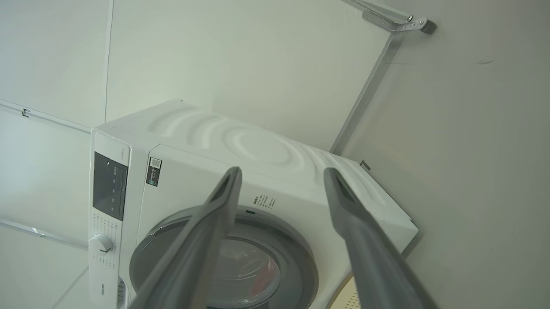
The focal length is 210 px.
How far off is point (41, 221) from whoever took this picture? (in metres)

1.235

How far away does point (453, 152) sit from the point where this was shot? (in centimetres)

51.4

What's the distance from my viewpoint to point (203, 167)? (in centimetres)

43.9

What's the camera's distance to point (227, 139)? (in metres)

0.616

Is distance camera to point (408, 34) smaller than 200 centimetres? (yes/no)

yes

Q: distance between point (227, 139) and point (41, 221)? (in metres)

1.502

